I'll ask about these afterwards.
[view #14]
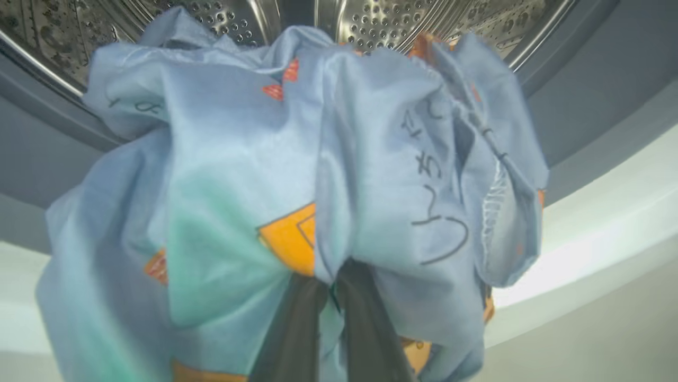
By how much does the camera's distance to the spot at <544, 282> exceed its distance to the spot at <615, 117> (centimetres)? About 7.3 cm.
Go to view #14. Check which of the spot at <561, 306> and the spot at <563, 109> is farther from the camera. The spot at <561, 306>.
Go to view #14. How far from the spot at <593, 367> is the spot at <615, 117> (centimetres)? About 58.8 cm.
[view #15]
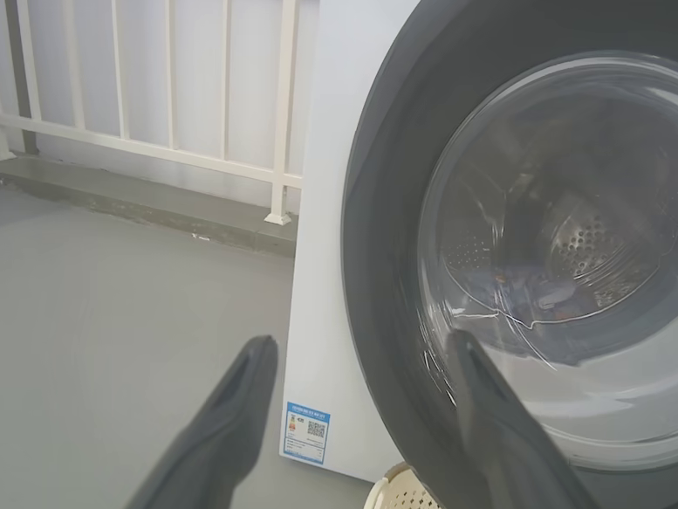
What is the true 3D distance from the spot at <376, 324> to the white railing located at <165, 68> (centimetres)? About 101.0 cm.
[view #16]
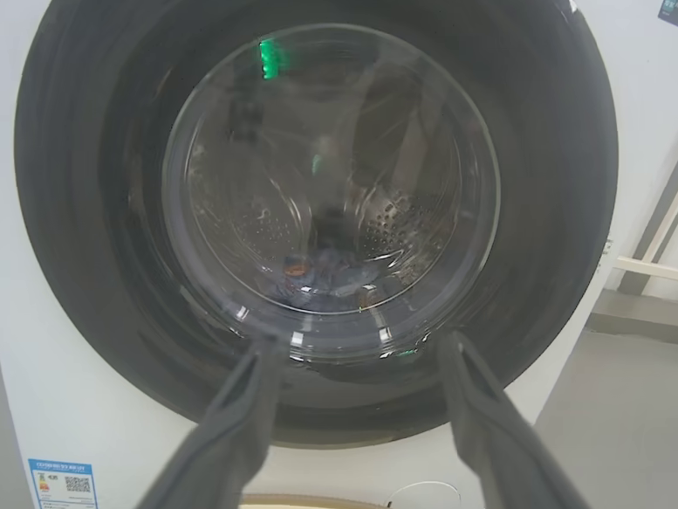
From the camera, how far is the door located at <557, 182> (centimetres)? About 34.6 cm.
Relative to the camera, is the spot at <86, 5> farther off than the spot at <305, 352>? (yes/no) No.
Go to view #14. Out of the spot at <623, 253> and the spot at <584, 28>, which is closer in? The spot at <584, 28>.
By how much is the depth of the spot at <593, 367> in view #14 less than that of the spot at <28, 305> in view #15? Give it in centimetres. 56.1 cm.
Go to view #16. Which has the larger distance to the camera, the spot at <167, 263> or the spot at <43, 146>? The spot at <167, 263>.
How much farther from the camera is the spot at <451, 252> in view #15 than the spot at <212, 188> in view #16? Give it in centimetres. 9.6 cm.
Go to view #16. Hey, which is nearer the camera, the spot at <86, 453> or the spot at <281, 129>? The spot at <281, 129>.
